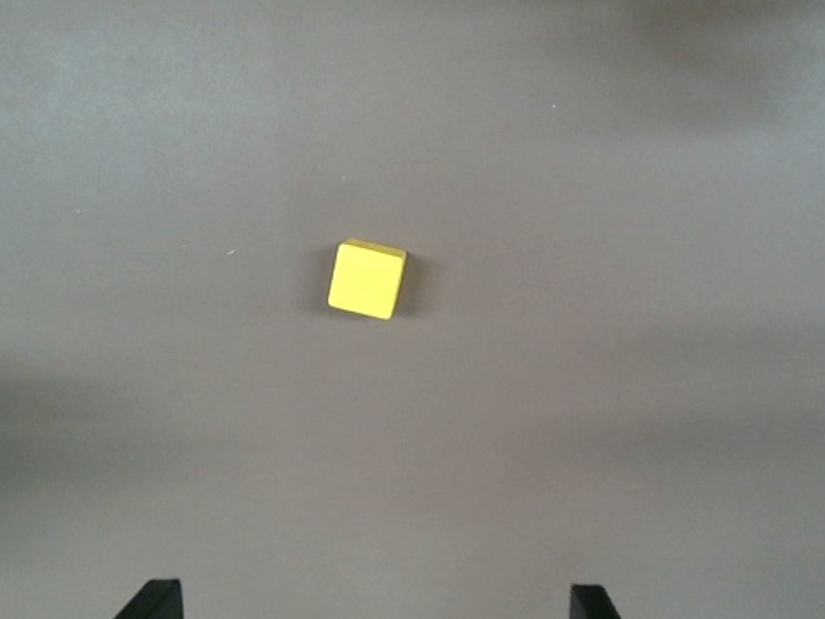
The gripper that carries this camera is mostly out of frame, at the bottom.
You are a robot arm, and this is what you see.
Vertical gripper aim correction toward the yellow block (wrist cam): up
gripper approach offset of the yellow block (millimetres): 356
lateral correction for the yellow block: left
